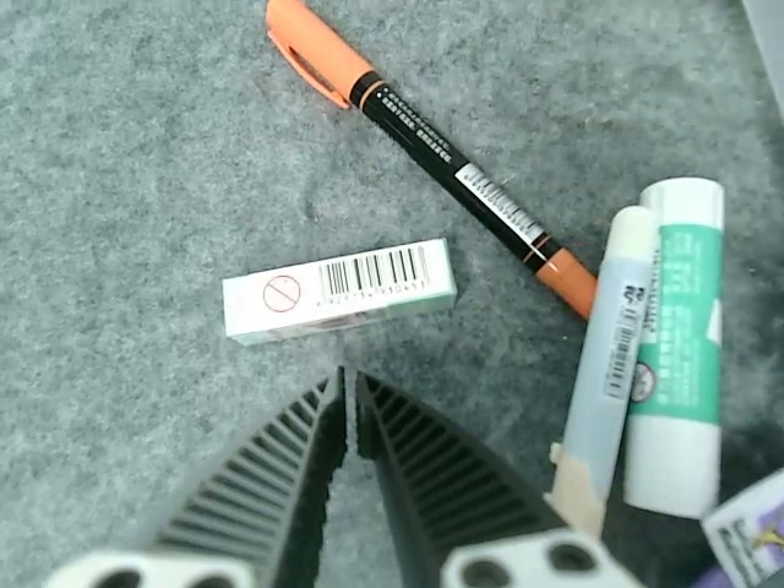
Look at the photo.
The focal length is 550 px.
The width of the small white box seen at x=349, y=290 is 0.02 meters.
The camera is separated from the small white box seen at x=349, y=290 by 0.14 meters.
